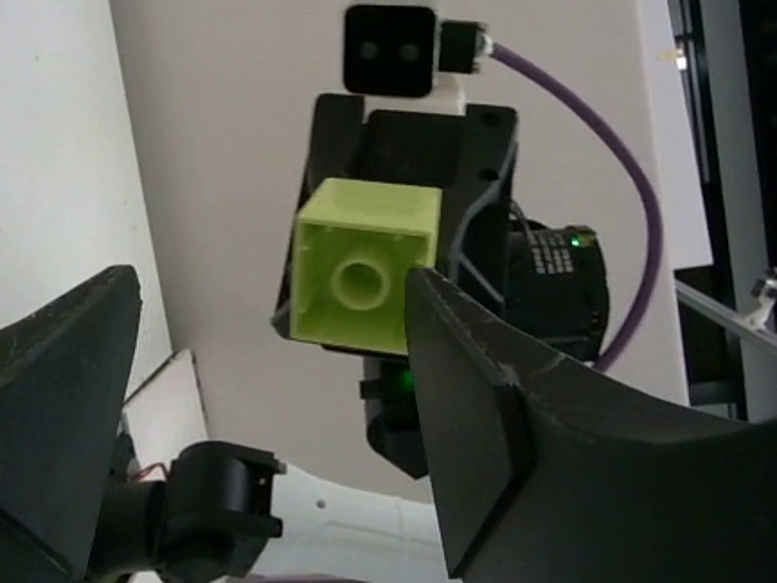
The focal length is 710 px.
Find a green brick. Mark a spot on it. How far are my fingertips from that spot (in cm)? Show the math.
Where the fingertips would meet: at (280, 281), depth ≈ 14.9 cm
Green brick: at (362, 231), depth ≈ 16.1 cm
Forward = object depth - fingertip depth = 16.1 - 14.9 = 1.2 cm
Right of the fingertips ≈ 1.8 cm
Down from the fingertips ≈ -1.0 cm
Straight-line distance = sqrt(forward^2 + right^2 + down^2) = sqrt(1.2^2 + 1.8^2 + (-1.0)^2) = 2.4 cm
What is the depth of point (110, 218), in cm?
65.5
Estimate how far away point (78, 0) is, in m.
0.65
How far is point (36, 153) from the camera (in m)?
0.54
